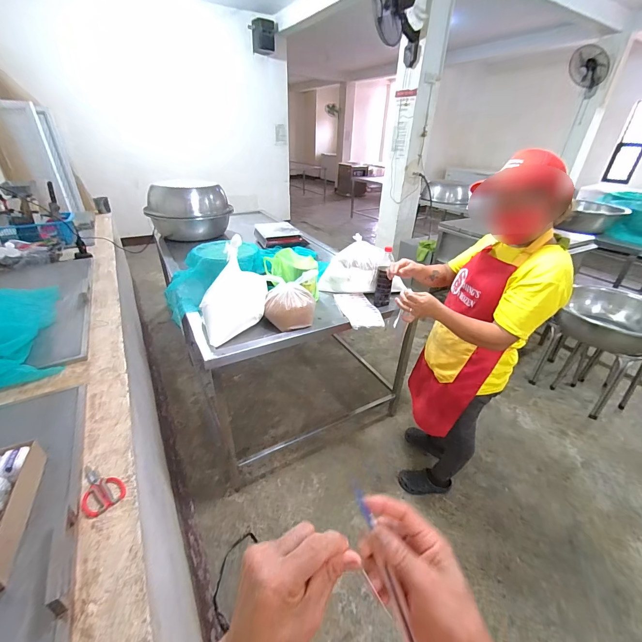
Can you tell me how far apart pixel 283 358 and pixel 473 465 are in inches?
55.38

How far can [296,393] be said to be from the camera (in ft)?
6.753

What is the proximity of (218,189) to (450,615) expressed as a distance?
2.399 m

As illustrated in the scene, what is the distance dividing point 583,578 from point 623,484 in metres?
0.625

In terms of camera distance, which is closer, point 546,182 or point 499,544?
point 546,182

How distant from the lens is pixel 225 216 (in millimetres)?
2266

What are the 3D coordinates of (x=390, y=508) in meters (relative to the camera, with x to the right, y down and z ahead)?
(0.076, 0.203, 0.336)

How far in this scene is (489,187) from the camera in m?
0.996

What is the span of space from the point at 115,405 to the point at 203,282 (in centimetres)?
74.5

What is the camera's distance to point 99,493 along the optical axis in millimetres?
705

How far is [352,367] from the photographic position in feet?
7.577

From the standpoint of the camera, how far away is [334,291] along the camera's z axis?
5.174ft

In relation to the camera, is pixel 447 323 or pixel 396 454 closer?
pixel 447 323

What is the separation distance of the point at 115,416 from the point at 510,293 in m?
1.212

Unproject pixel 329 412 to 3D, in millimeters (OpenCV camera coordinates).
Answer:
(55, 559, 1890)

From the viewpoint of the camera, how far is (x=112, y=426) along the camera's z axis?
860mm

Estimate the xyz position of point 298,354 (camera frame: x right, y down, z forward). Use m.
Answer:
(-0.177, 0.261, 2.437)

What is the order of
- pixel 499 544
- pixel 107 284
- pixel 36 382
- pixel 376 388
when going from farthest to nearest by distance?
1. pixel 376 388
2. pixel 107 284
3. pixel 499 544
4. pixel 36 382

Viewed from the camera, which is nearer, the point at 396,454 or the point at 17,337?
the point at 17,337

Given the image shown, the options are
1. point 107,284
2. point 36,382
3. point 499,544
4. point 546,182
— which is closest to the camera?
point 546,182

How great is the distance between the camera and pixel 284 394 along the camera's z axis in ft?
6.714

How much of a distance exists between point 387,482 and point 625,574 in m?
0.994

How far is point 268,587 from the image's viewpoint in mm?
249
